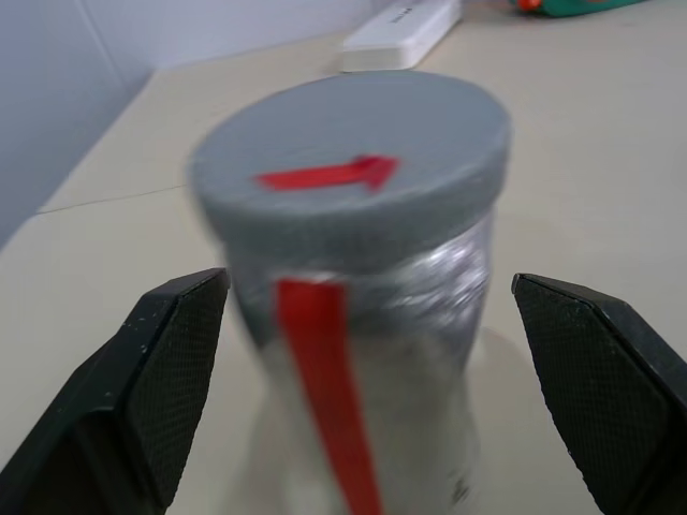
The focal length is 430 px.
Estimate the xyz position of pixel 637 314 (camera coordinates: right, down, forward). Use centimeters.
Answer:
(5.0, 1.0, 7.2)

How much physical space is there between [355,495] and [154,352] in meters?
0.048

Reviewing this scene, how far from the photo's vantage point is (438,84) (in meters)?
0.077

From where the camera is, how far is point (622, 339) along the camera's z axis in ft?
0.213

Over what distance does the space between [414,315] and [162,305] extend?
0.043 metres

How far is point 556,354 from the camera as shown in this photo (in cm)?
8.2

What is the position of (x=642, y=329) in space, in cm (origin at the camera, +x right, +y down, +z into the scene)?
(4.9, 1.2, 6.8)

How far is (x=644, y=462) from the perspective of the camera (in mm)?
60

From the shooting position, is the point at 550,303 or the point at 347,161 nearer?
the point at 347,161

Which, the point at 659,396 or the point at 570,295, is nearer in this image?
the point at 659,396

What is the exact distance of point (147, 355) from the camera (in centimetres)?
6.2

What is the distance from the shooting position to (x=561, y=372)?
0.079 meters

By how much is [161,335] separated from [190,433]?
0.022 m

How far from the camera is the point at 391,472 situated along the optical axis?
0.085 m

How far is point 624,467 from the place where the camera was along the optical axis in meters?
0.063

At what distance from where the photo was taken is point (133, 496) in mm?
61

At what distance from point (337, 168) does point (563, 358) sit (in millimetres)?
57

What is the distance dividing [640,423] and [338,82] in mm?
73

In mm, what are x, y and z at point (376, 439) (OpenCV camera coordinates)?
(6, 33, 77)

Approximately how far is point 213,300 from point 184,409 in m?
0.024
